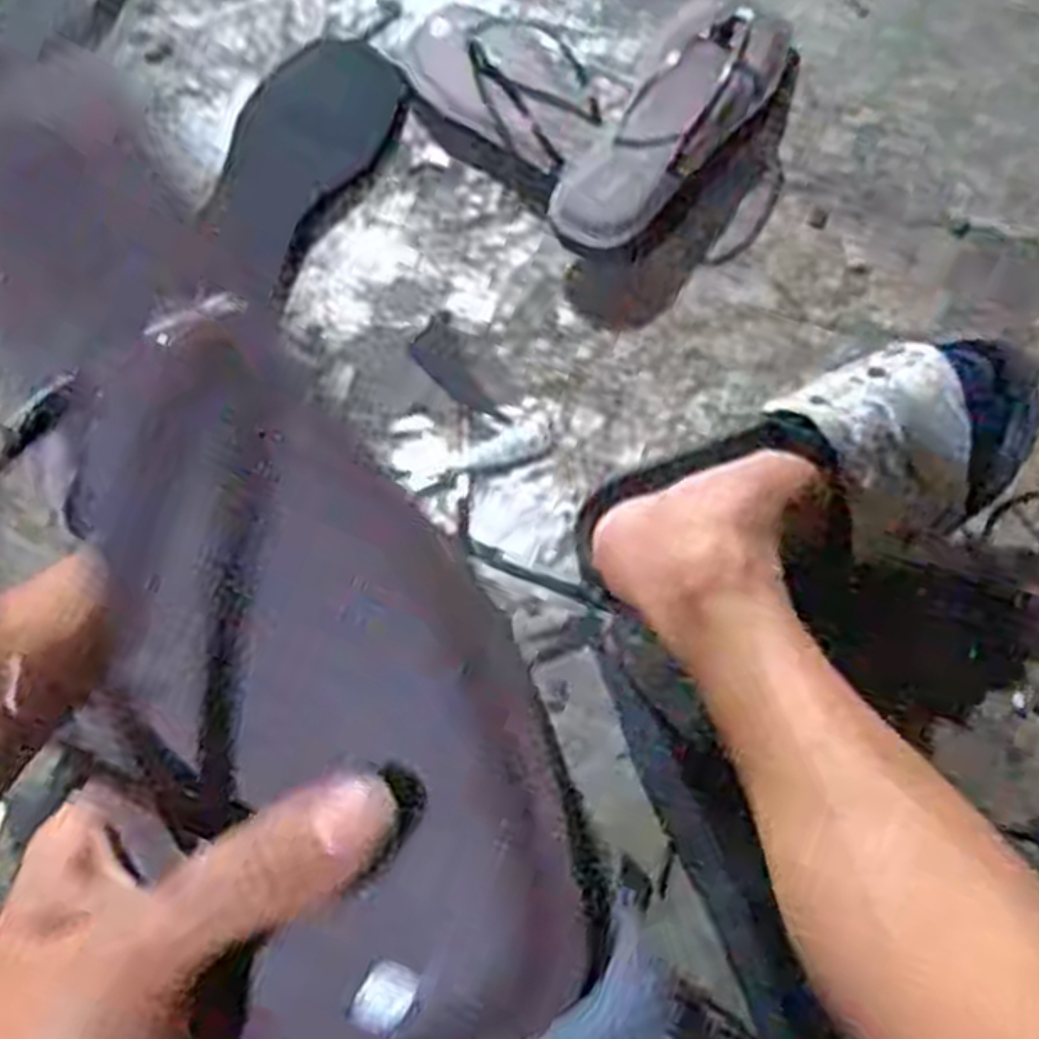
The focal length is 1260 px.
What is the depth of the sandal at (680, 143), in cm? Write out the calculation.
Endpoints: (772, 15), (561, 245)
True size ≈ 21.5 cm
Apparent size = √((772 - 561)² + (245 - 15)²) = 312 px
Depth = focal length · true size / apparent size = 1260 · 21.5 / 312 = 86.8 cm
